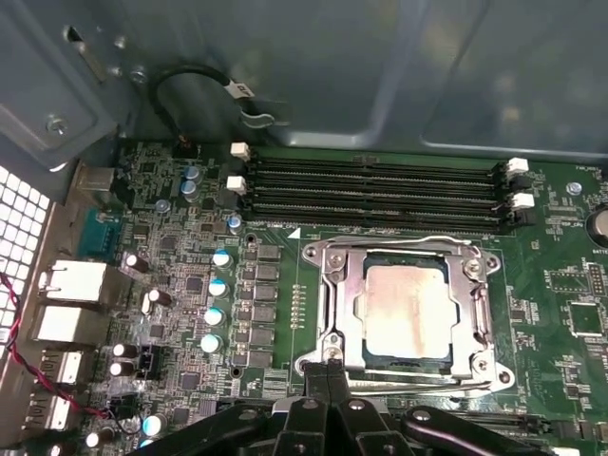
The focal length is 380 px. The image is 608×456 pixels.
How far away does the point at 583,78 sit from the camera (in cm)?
15.9

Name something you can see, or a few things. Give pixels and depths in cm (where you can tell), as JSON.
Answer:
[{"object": "green board", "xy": [191, 285], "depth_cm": 18.9}, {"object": "silver cover", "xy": [347, 294], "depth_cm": 18.3}, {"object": "thin wire lever", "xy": [399, 241]}]

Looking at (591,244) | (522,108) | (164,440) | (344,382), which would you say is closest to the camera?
(164,440)

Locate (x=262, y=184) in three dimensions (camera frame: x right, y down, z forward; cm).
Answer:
(-2.1, -2.6, 20.5)

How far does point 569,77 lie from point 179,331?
8.22 inches

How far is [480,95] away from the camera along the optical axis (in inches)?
6.77

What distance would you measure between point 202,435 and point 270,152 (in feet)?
0.51

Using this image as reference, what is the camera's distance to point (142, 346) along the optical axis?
0.556 ft

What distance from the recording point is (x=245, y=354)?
0.18 metres

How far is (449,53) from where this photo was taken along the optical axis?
0.494 ft

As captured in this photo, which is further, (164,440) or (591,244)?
(591,244)

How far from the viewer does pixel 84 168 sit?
0.18m

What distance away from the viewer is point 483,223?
0.651 feet

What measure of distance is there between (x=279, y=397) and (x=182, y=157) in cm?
13.9

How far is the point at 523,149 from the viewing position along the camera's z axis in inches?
8.25

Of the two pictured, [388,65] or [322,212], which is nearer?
[388,65]

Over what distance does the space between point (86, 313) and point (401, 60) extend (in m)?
0.17

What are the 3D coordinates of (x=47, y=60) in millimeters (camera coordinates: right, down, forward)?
(-86, -58, 126)
